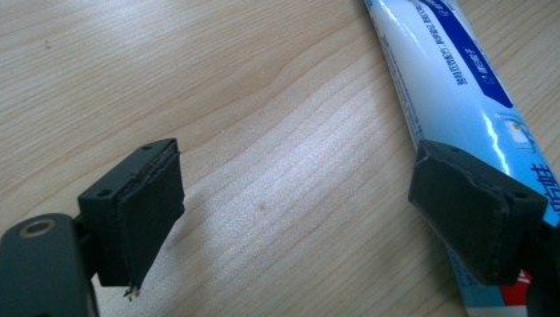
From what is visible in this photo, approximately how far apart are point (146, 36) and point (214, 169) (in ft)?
0.288

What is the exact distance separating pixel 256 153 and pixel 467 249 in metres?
0.084

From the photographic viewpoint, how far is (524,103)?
0.493 ft

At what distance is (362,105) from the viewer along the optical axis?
0.469 feet

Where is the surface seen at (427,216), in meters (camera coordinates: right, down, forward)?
(0.045, 0.018, 0.088)

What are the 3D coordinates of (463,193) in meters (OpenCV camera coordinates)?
(0.046, 0.009, 0.073)

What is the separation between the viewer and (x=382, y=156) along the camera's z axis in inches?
5.18

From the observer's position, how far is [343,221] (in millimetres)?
118

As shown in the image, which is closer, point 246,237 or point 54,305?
point 54,305

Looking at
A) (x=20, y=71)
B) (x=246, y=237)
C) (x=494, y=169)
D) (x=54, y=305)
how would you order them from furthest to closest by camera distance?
(x=20, y=71), (x=246, y=237), (x=494, y=169), (x=54, y=305)

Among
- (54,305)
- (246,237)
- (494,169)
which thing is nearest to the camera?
(54,305)

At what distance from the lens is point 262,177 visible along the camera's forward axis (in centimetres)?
12.4

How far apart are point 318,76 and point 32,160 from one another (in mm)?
134

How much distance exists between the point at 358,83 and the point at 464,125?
0.058 meters

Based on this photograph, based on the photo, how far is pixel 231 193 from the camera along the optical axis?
12.0 centimetres

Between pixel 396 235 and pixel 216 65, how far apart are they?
11.6cm

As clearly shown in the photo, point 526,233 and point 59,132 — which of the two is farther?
point 59,132

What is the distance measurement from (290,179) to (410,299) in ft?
0.210

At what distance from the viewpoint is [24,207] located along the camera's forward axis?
11.2 cm

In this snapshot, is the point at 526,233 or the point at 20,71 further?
the point at 20,71

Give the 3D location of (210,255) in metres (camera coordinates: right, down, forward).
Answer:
(-0.026, 0.036, 0.109)

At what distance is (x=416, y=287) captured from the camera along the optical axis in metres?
0.109

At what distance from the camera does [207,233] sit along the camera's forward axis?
112 millimetres
